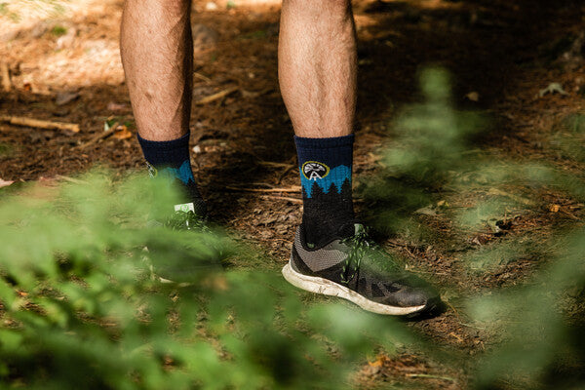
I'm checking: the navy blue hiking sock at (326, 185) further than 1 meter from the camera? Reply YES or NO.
YES
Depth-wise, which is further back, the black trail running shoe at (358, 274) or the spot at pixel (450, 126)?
The spot at pixel (450, 126)
